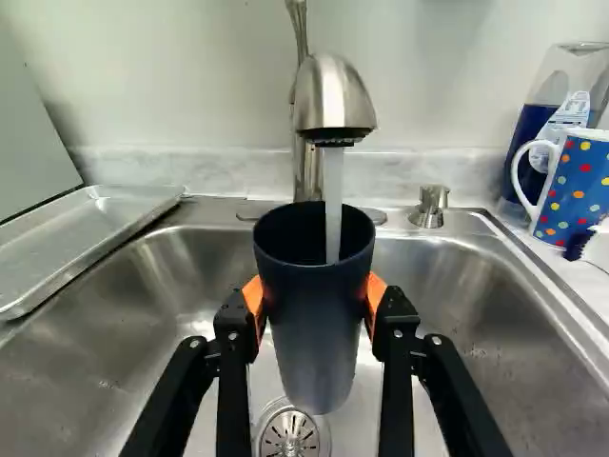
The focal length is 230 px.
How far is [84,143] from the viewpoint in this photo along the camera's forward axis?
48.6 centimetres

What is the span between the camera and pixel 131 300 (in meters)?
0.343

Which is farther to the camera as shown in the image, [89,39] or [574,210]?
[89,39]

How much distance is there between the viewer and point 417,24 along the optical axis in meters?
0.325

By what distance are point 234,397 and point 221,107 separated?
465mm

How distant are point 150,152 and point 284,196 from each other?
28.4cm

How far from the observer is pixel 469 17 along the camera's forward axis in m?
0.313

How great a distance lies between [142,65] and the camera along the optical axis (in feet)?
1.287

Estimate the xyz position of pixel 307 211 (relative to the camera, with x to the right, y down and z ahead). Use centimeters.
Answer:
(-0.3, -1.7, 14.9)

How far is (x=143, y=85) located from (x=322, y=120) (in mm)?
480

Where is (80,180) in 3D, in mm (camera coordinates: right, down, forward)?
(-477, -120, 460)

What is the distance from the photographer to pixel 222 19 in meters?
0.347

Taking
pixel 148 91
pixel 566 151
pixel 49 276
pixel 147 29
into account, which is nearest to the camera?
pixel 49 276

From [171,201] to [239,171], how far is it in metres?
0.134

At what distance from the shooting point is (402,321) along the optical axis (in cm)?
12.0

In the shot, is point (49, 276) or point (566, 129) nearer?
point (49, 276)

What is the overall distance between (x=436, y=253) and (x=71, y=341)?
494mm

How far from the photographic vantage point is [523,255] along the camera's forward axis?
300mm

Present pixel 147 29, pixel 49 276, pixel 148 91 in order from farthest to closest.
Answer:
pixel 148 91, pixel 147 29, pixel 49 276

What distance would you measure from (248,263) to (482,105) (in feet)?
1.557

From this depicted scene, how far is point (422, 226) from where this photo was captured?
1.188ft

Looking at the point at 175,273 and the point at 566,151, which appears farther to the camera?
the point at 175,273

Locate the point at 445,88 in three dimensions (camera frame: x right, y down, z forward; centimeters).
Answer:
(21.6, -24.3, 36.3)
